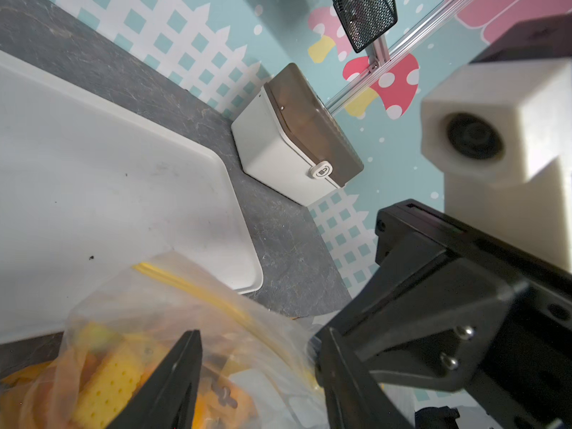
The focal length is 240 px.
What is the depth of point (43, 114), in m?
0.26
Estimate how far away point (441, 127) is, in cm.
8.5
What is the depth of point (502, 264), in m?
0.10
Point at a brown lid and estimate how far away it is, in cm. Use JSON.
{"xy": [311, 128], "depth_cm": 50.9}
